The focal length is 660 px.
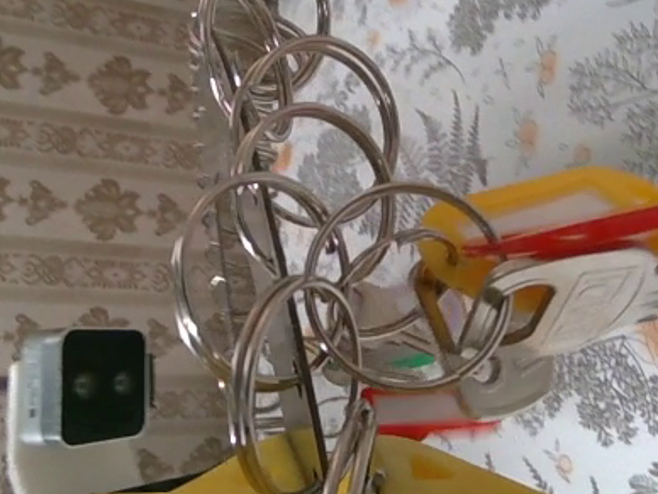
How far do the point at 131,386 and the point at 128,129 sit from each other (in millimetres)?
543

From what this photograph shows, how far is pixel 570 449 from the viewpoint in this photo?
0.301 m

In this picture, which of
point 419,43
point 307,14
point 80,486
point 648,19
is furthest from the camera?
point 307,14

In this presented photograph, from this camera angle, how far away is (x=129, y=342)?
0.852ft

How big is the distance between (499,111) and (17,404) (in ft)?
0.902

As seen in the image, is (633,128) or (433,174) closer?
(633,128)

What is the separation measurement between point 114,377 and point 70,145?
535mm

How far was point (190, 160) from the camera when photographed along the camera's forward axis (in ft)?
2.535

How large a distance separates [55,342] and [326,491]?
0.189 meters

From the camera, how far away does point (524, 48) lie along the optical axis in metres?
0.348

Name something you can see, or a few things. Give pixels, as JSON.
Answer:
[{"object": "ring", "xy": [297, 357]}, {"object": "yellow tag", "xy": [555, 213]}]

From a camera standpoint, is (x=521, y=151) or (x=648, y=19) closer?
(x=648, y=19)

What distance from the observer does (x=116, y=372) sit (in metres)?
0.253

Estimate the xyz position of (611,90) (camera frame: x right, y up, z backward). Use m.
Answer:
(0.127, 0.070, -0.293)

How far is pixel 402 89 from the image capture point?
0.465 metres

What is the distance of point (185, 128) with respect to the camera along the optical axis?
0.772m

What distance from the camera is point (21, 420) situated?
0.240m

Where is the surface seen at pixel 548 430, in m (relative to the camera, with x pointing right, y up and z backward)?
(0.104, -0.086, -0.315)
